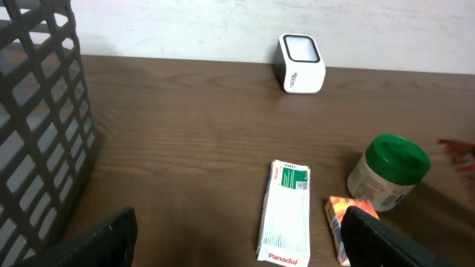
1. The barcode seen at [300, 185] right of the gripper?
yes
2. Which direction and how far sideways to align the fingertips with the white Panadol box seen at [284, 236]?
4.9 cm to the right
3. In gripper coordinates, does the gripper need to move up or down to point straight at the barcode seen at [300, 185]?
down
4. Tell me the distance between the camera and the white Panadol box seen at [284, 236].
25.6 cm
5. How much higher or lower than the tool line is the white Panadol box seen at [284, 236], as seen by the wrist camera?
13.8 cm down
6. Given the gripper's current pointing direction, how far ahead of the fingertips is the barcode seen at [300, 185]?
18.0 cm
